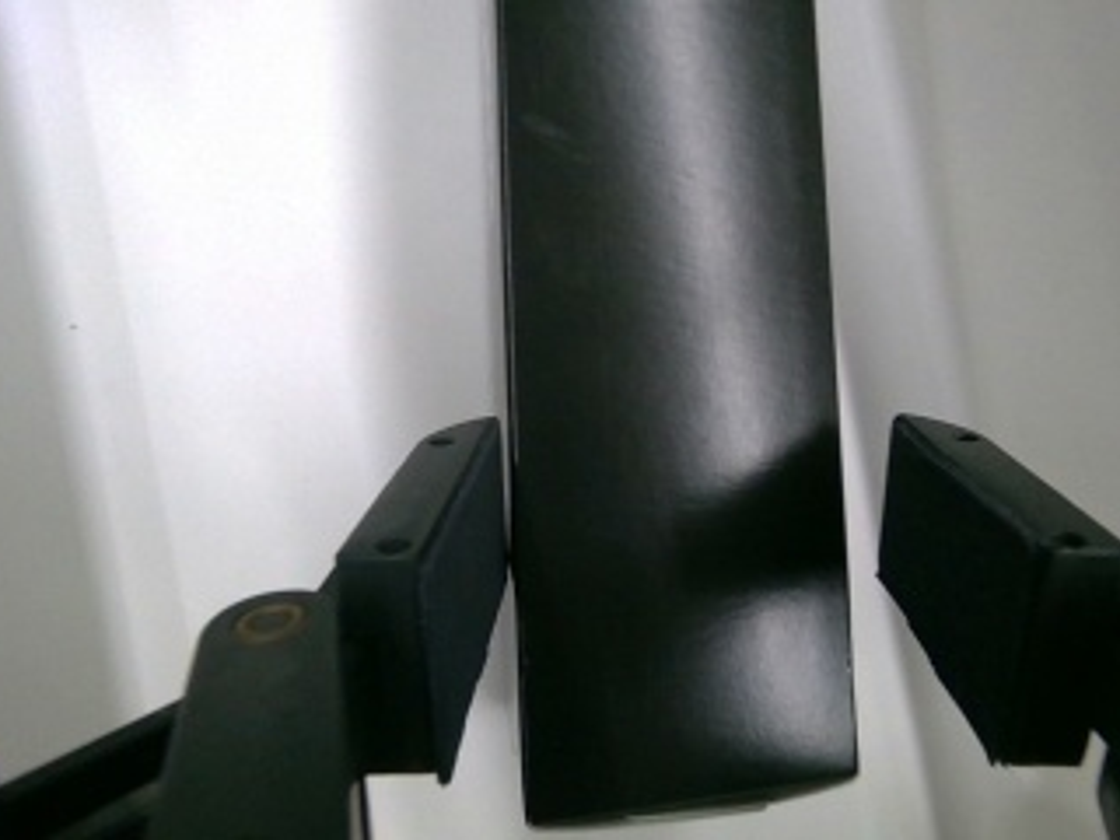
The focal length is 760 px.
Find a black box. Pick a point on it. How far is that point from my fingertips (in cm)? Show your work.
Where the fingertips would meet: pixel (691, 478), depth ≈ 11.2 cm
Black box: pixel (677, 348), depth ≈ 8.9 cm
Ahead = object depth − fingertip depth = 8.9 − 11.2 = -2.3 cm
Right of the fingertips ≈ -0.4 cm
Down from the fingertips ≈ -1.7 cm
Total distance = √(ahead² + right² + down²) = √((-2.3)² + (-0.4)² + (-1.7)²) = 2.9 cm
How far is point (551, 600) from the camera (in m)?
0.082
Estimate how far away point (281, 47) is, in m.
0.152
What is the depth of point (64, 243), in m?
0.142
